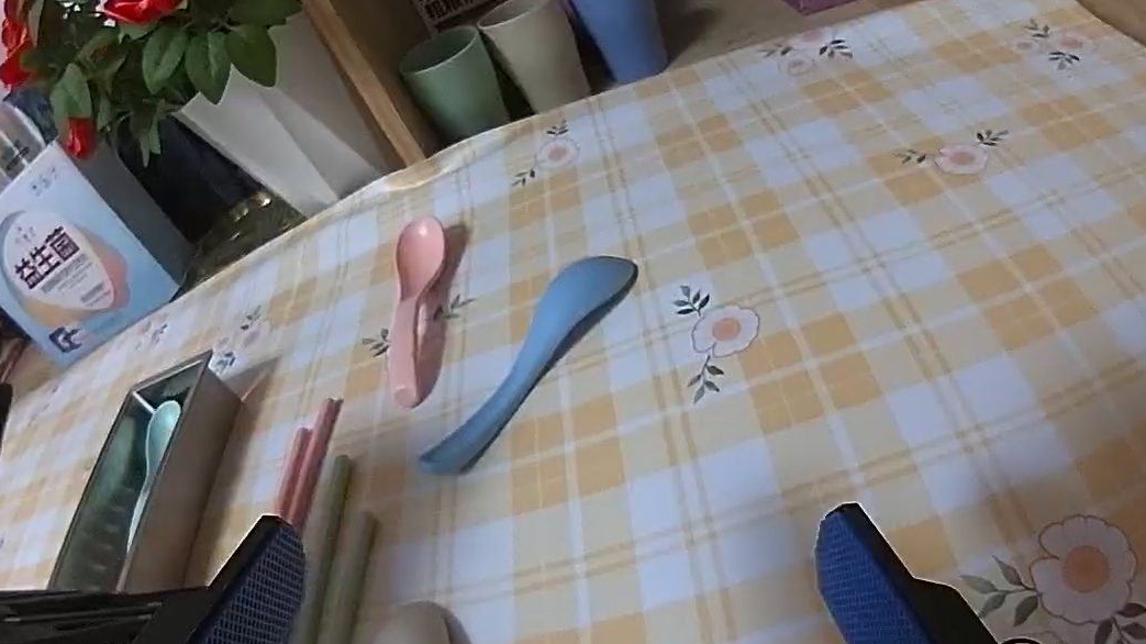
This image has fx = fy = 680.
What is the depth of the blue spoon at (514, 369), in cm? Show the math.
Real size ~ 13.8 cm
Edge pixels: (425, 470), (615, 257)
Apparent size = sqrt((615 - 425)**2 + (470 - 257)**2) = 285 px
Depth = focal length * real size / apparent size = 680 * 13.8 / 285 = 32.9 cm
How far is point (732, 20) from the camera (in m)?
0.579
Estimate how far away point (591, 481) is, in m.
0.266
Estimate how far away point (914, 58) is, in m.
0.381
